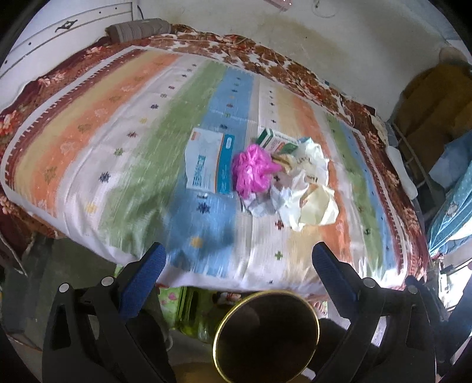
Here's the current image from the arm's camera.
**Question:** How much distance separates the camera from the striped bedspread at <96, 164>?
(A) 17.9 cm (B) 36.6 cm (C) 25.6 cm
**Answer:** C

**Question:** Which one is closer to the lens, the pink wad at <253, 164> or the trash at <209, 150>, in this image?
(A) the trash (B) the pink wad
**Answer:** B

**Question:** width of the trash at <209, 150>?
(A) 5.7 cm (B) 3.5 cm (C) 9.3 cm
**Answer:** C

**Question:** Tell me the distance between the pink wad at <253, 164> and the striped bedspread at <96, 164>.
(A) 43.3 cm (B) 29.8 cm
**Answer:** B

